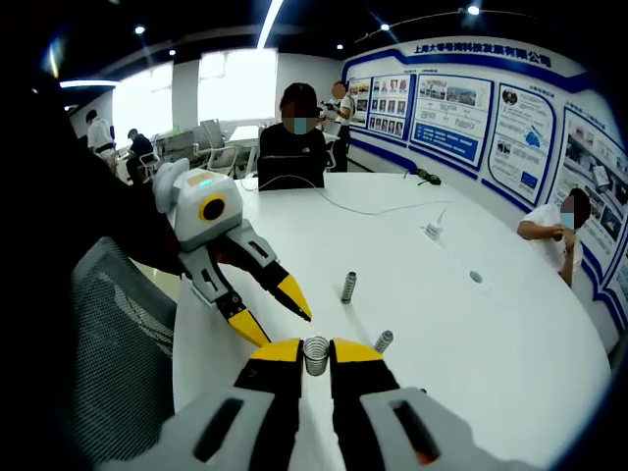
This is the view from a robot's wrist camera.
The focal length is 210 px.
I'd like the distance from the camera to point (475,314). A rough figure will do. Tell me briefly. -> Around 29 cm.
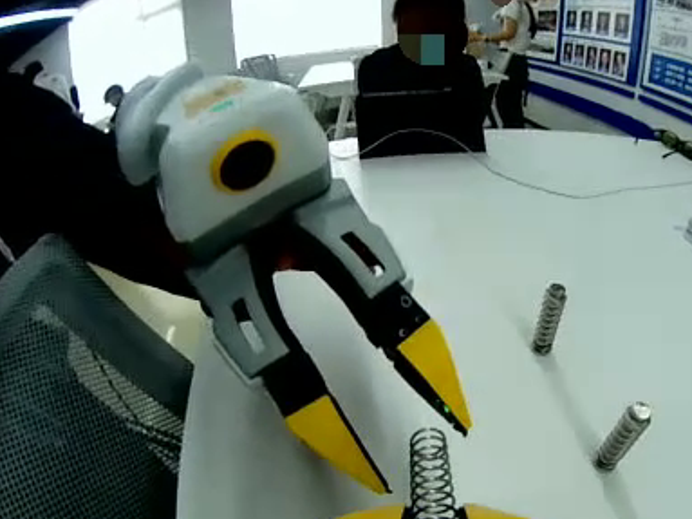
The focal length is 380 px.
I'd like the distance from the camera to point (322,35). A rough figure will do. Tell me briefly. -> Around 392 cm.
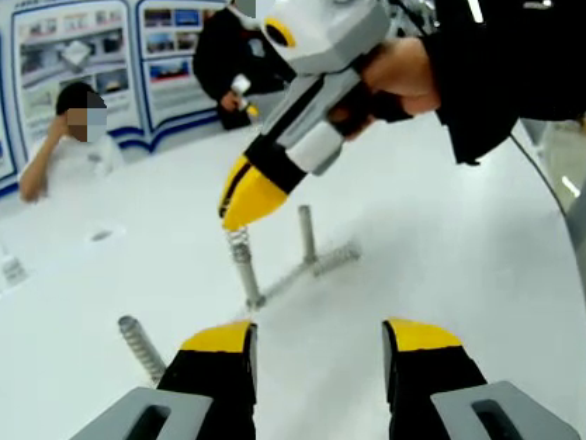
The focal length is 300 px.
I'd like the distance from the camera to point (353,220). A rough figure will do. Tell me briefly. -> Around 36 cm.
